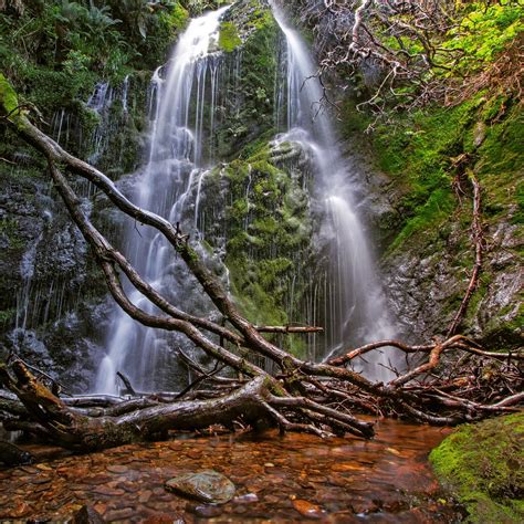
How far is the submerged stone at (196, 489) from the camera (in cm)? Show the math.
Edges: (169, 479), (234, 498)
Physical size ≈ 35.0 cm
Size in pixels = sqrt((234 - 169)^2 + (498 - 479)^2) = 68 px
Focal length ≈ 390 px
Depth = focal length * physical size / size in pixels = 390 * 35.0 / 68 = 200.7 cm
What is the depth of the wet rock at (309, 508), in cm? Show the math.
Edges: (292, 502), (323, 513)
Physical size ≈ 16.0 cm
Size in pixels = sqrt((323 - 292)^2 + (513 - 502)^2) = 33 px
Depth = focal length * physical size / size in pixels = 390 * 16.0 / 33 = 189.1 cm
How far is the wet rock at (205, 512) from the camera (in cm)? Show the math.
Edges: (185, 510), (221, 512)
Physical size ≈ 17.0 cm
Size in pixels = sqrt((221 - 185)^2 + (512 - 510)^2) = 36 px
Depth = focal length * physical size / size in pixels = 390 * 17.0 / 36 = 184.2 cm
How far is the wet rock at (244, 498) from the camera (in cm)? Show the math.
Edges: (233, 500), (257, 496)
Physical size ≈ 12.4 cm
Size in pixels = sqrt((257 - 233)^2 + (500 - 496)^2) = 24 px
Depth = focal length * physical size / size in pixels = 390 * 12.4 / 24 = 201.5 cm
